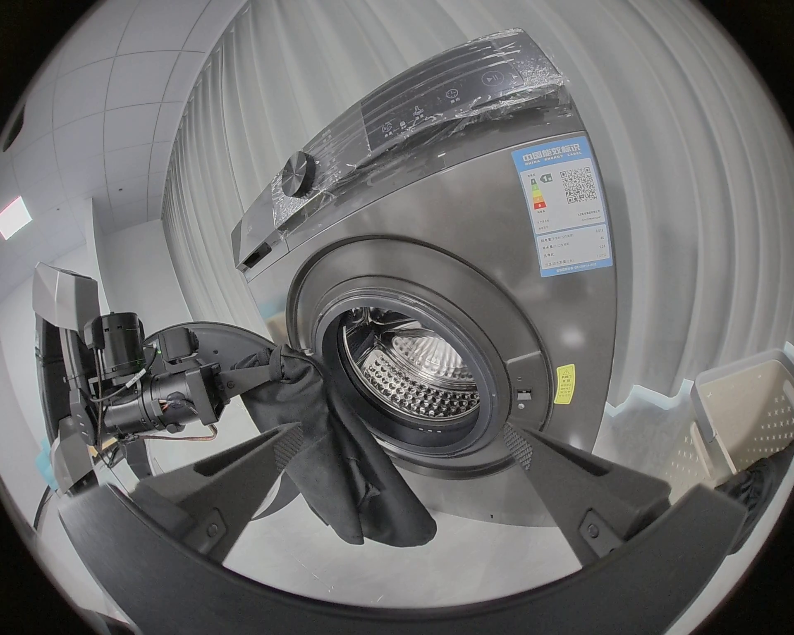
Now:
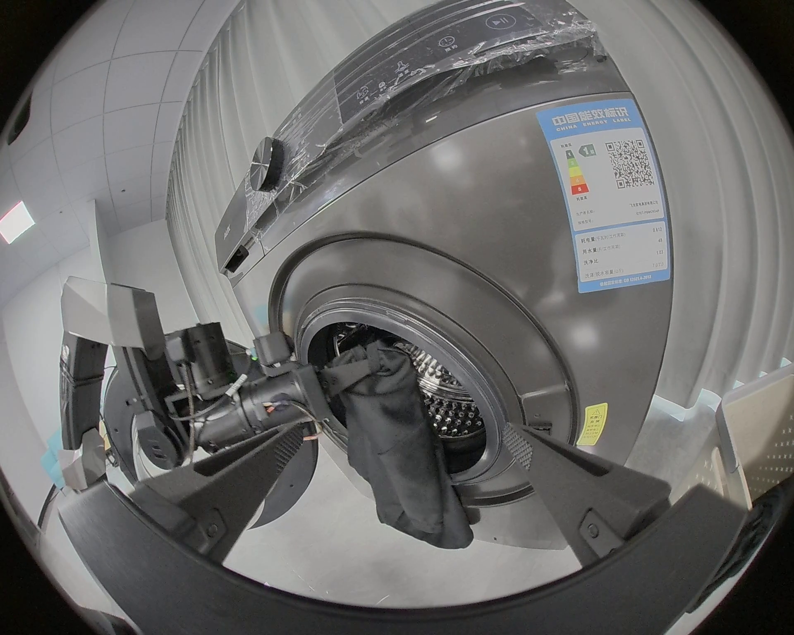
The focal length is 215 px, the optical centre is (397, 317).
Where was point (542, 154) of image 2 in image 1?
[514, 182]
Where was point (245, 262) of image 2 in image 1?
[266, 258]
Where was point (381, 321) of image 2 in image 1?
[394, 304]
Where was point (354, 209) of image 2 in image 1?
[374, 216]
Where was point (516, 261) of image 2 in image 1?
[496, 256]
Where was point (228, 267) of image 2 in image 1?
[247, 262]
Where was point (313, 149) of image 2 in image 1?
[344, 167]
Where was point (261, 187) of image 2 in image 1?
[293, 194]
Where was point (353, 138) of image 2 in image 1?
[378, 163]
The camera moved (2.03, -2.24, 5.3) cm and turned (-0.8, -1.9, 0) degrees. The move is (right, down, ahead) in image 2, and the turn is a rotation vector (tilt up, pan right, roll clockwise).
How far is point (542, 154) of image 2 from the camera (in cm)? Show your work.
In image 1: (514, 182)
Lens distortion: too large to triangulate
Depth by eye ≈ 8.8 cm
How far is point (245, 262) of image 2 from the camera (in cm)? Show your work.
In image 1: (266, 258)
Lens distortion: too large to triangulate
Depth by eye ≈ 29.4 cm
